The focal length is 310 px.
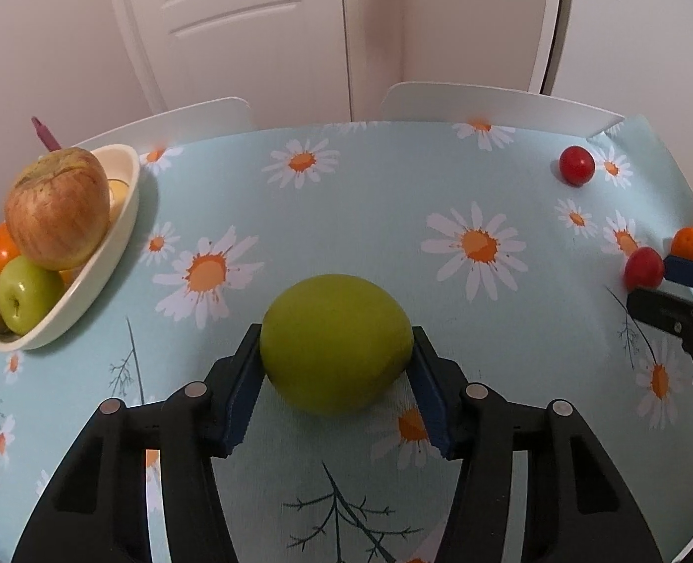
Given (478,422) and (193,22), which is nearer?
(478,422)

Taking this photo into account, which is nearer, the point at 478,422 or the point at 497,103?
the point at 478,422

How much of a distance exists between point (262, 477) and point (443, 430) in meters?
0.080

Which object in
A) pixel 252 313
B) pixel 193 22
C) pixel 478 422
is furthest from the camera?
pixel 193 22

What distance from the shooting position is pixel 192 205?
18.8 centimetres

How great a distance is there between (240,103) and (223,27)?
925mm

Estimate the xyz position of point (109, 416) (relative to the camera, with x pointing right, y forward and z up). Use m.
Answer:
(-0.060, 0.055, -0.037)

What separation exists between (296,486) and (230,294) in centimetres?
9.9

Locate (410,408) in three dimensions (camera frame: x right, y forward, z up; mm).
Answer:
(27, 118, -53)

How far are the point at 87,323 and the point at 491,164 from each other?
0.298 meters

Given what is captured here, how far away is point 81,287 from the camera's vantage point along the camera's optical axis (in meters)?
0.119

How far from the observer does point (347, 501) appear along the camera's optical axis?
9.8 centimetres

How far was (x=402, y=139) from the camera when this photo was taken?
0.207 metres

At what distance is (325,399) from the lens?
0.084m

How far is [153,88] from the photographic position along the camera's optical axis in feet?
2.753

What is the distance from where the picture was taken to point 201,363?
131 millimetres

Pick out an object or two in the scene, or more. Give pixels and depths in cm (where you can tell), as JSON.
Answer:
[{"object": "cream bowl", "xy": [107, 258], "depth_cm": 13.6}, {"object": "green fruit", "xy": [337, 342], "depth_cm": 8.2}, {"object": "large apple", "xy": [59, 209]}, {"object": "white door", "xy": [240, 25], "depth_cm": 70.2}, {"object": "green apple", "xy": [27, 292]}]

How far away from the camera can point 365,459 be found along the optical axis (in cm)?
10.8
